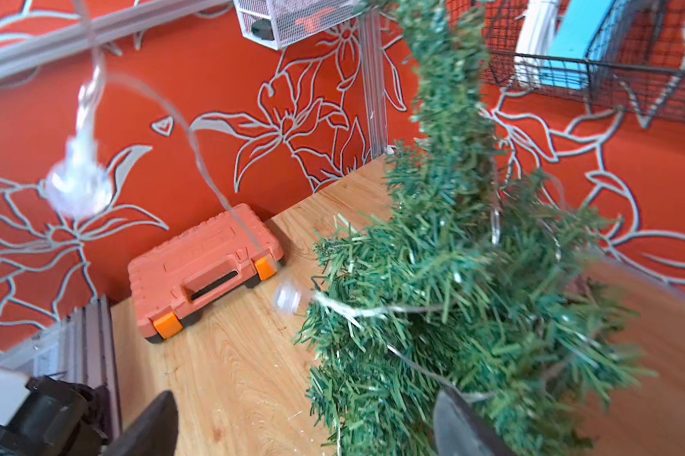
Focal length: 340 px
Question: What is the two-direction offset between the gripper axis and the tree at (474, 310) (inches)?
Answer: Move 3.3in right and 1.2in down.

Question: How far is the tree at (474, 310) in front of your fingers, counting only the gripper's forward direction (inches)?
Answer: The tree: 2.8in.

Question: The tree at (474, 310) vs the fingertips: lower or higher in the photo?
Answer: In the photo, the tree at (474, 310) appears higher than the fingertips.

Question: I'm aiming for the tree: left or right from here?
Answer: Should be right.

